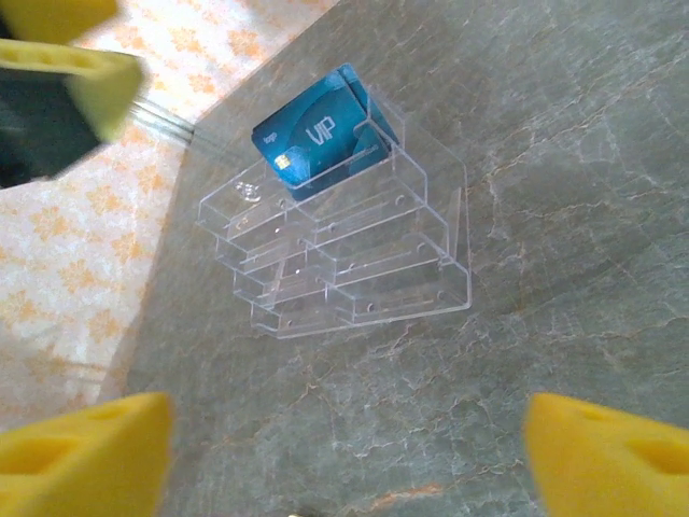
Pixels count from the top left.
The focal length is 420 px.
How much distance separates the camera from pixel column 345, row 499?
10.9 inches
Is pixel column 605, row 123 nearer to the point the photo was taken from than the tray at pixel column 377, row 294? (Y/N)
Y
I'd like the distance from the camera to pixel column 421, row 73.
14.1 inches
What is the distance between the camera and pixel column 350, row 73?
8.9 inches
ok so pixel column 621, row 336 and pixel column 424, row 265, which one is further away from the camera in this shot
pixel column 424, row 265
